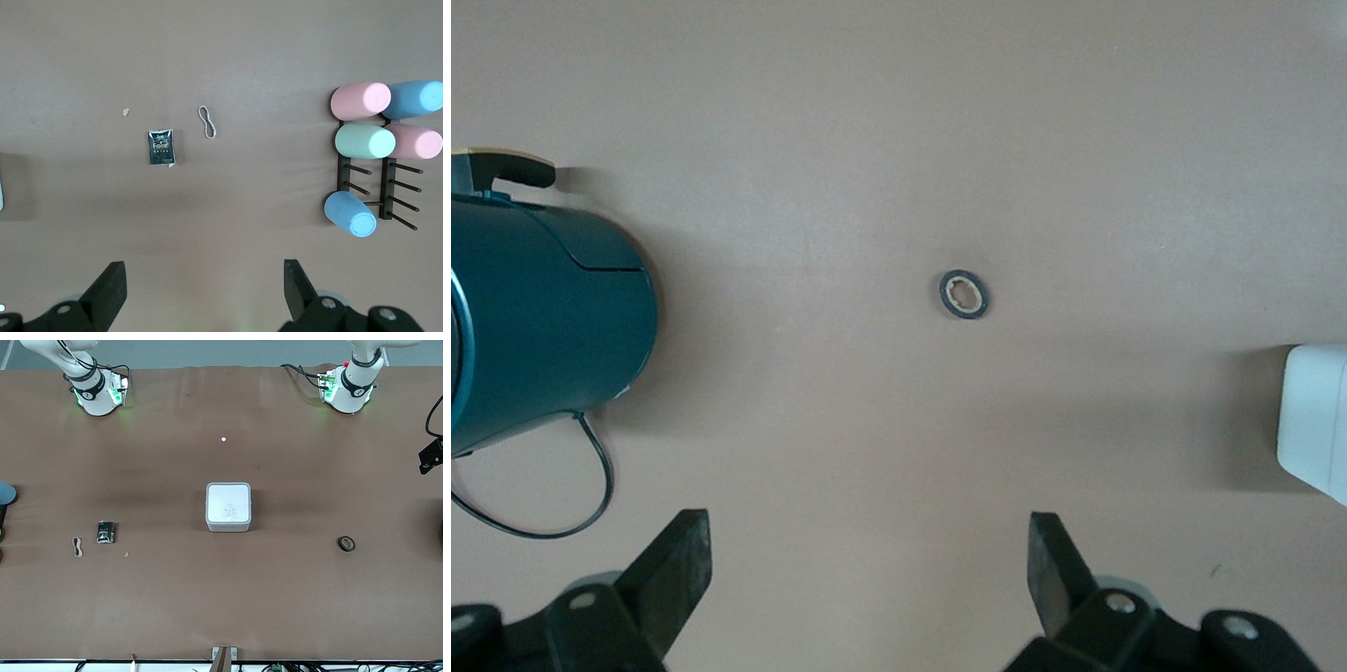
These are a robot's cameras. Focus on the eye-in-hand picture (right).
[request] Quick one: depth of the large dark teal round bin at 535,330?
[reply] 40.6 centimetres
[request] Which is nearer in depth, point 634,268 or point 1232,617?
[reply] point 1232,617
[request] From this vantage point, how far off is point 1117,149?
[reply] 56.7 centimetres
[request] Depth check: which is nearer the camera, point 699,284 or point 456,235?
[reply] point 456,235
